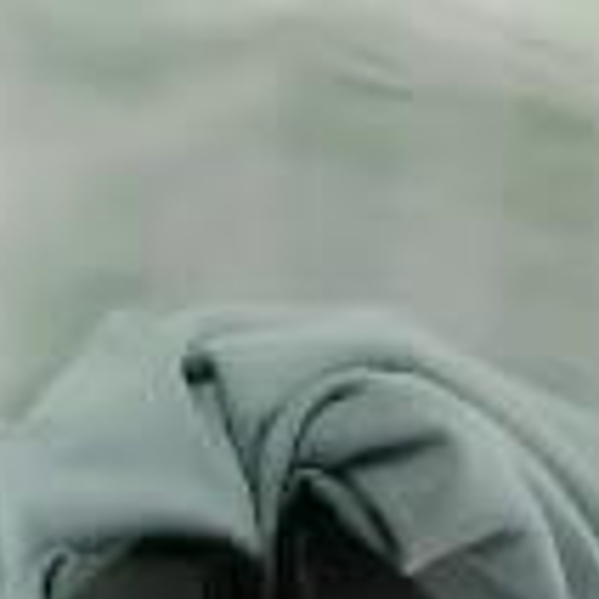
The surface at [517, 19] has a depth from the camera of 41.9 centimeters.
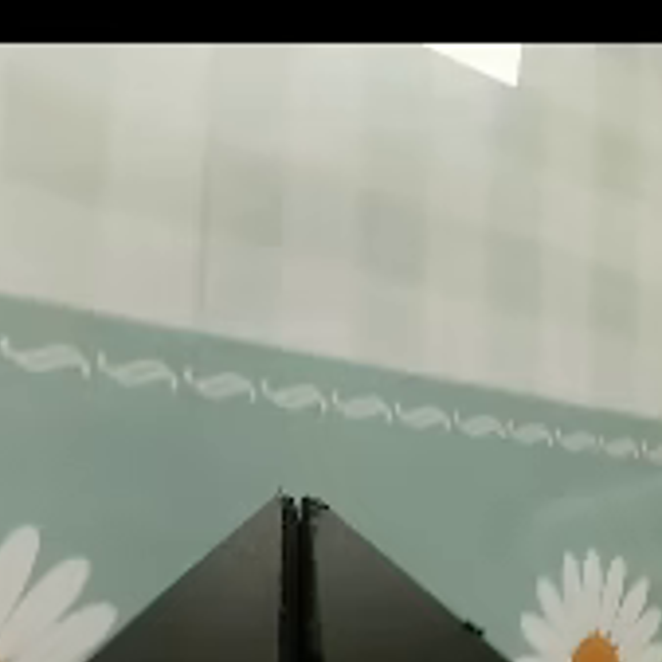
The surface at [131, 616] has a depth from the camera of 32.4 centimeters.
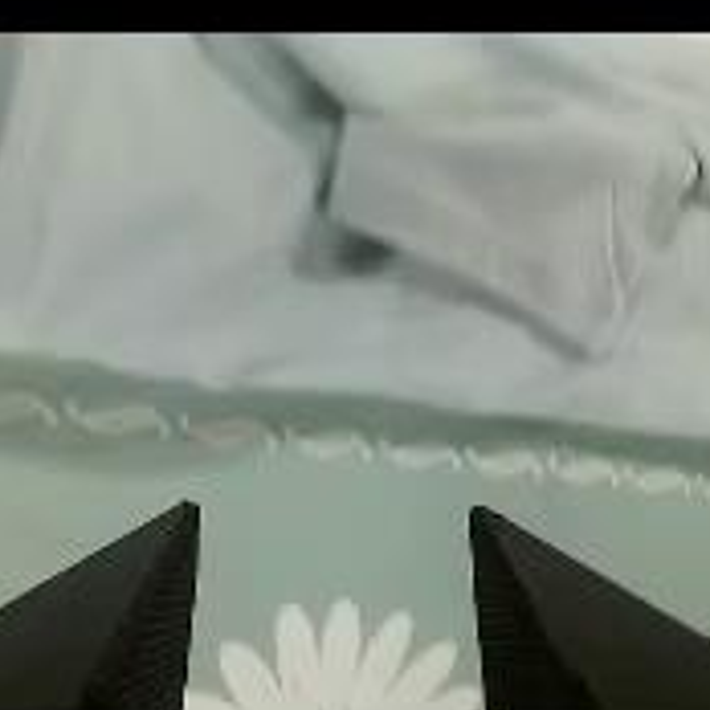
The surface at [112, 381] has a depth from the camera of 29.7 centimeters.
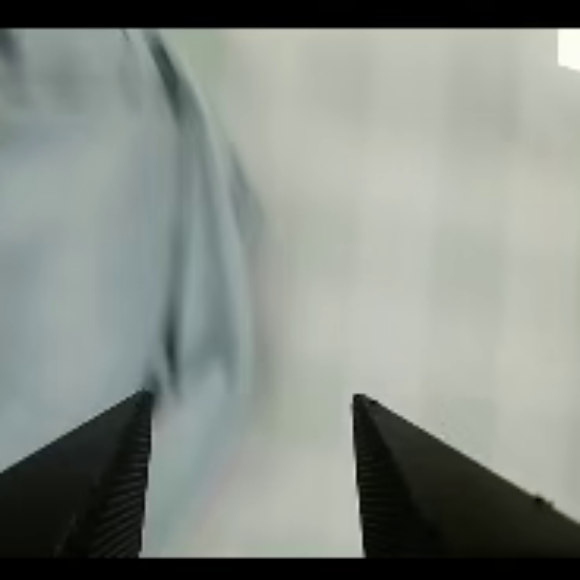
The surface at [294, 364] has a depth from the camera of 36.8 centimeters.
